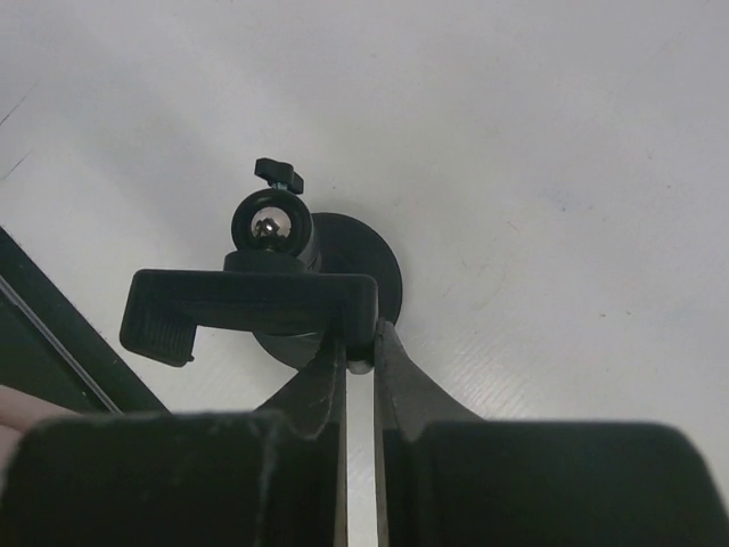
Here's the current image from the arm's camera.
Depth comparison of the surface at (543, 463) and the surface at (598, 88): the farther is the surface at (598, 88).
The depth at the surface at (23, 233) is 36.4 centimeters.
Checking the surface at (17, 157) against the surface at (685, 496), the one with less depth is the surface at (685, 496).
The z-distance from the camera to the surface at (119, 246) is 35.0 centimeters.
From where the picture was taken, the surface at (398, 313) is about 30.7 centimeters away.
distance from the surface at (398, 313) to the surface at (119, 246) is roughly 22.8 centimeters
